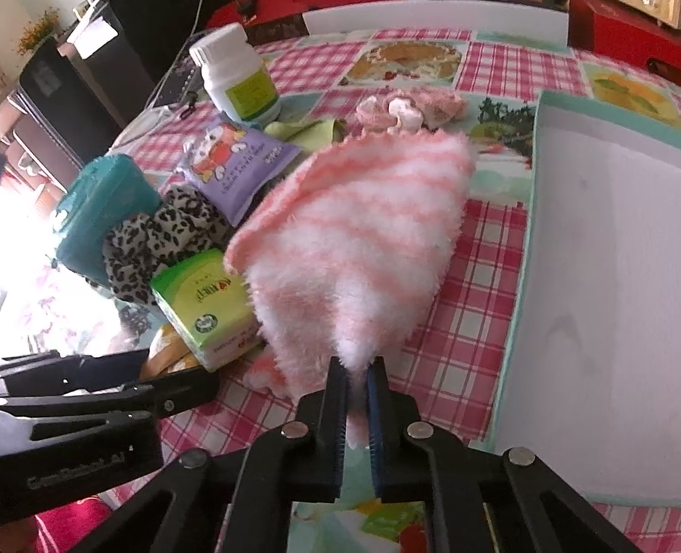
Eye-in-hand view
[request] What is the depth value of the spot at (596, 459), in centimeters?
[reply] Roughly 8.9 centimeters.
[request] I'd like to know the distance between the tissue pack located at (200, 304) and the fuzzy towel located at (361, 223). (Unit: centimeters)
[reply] Close to 8.4 centimeters.
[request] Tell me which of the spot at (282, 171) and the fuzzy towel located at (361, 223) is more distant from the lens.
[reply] The spot at (282, 171) is more distant.
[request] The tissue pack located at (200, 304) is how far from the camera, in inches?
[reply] The depth is 5.8 inches.
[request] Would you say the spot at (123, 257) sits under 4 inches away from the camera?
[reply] No.
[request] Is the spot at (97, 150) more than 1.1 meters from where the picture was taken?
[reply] No.
